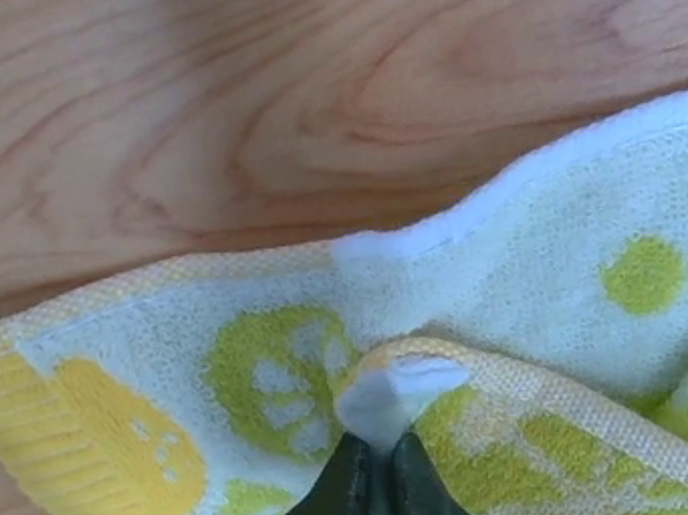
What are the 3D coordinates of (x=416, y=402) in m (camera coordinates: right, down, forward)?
(0.012, 0.025, 0.132)

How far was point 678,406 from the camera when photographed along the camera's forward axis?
134 mm

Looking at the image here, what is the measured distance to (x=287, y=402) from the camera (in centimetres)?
13.7

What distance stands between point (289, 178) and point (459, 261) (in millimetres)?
29

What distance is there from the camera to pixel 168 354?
0.133 m

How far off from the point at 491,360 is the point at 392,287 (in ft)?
0.070

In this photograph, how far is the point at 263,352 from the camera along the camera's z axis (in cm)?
13.2

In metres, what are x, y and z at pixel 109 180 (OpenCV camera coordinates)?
(-0.035, -0.011, 0.122)

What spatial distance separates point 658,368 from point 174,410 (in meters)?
0.085

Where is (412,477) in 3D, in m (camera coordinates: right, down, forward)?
(0.010, 0.034, 0.117)

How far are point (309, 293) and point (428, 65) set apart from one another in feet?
0.129

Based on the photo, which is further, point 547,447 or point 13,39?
point 547,447

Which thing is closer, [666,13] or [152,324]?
[666,13]

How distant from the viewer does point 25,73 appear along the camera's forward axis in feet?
0.374

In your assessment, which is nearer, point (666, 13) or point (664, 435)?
point (666, 13)

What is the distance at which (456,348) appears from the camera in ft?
0.424

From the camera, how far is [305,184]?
0.122 m

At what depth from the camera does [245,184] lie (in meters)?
0.122

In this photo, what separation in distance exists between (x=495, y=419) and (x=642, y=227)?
4.1cm

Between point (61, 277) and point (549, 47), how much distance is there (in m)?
0.083

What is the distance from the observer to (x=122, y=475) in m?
0.146
